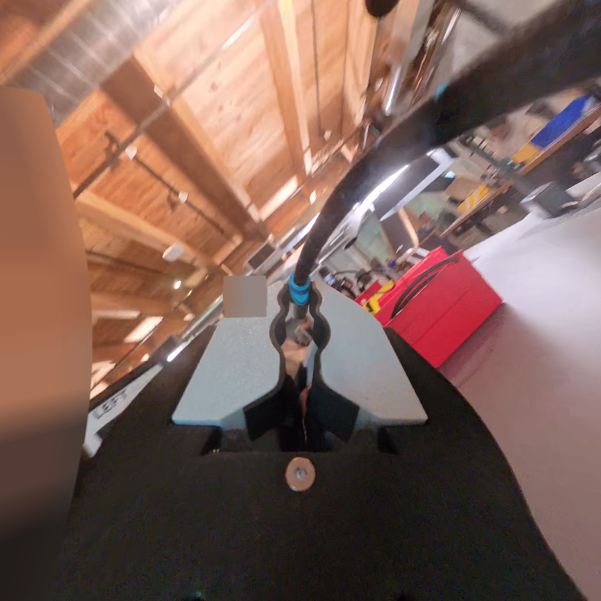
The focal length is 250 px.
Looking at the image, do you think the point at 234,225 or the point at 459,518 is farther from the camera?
the point at 234,225

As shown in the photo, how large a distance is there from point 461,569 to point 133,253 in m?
4.239

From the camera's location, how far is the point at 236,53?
2514mm

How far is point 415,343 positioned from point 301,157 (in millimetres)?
4445

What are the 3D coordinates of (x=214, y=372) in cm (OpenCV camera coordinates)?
(-2.6, 2.2, 7.6)

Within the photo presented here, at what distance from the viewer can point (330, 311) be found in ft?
0.338

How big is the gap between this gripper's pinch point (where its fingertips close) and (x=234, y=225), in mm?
4978

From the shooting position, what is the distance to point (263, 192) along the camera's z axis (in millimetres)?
4638

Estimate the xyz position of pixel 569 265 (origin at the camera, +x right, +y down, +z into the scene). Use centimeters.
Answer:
(36.0, -4.7, 33.8)

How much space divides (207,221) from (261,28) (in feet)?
7.968

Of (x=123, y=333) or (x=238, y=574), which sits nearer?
(x=238, y=574)

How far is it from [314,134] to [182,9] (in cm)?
274.6

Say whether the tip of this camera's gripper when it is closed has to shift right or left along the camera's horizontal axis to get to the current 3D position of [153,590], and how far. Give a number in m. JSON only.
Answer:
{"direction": "left", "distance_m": 0.021}

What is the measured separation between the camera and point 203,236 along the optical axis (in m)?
4.344

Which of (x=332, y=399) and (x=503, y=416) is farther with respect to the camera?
(x=503, y=416)

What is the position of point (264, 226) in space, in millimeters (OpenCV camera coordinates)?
(-684, -1420, 4815)

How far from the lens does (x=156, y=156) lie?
2708 millimetres

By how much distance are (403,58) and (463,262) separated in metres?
4.263

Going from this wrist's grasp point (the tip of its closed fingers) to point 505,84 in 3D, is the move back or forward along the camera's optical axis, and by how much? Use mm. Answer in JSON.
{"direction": "back", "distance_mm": 106}

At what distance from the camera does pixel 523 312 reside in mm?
334

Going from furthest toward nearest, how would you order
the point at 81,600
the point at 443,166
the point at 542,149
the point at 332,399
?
the point at 542,149 → the point at 443,166 → the point at 332,399 → the point at 81,600

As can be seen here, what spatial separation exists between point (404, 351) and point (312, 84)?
4.615 metres

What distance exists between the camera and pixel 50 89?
4.102 ft

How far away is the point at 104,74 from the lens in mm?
1346

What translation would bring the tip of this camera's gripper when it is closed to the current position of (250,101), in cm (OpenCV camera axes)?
(-59.7, -238.6, 289.1)

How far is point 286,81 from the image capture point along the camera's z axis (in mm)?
2896

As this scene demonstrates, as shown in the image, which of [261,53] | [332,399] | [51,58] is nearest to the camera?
[332,399]
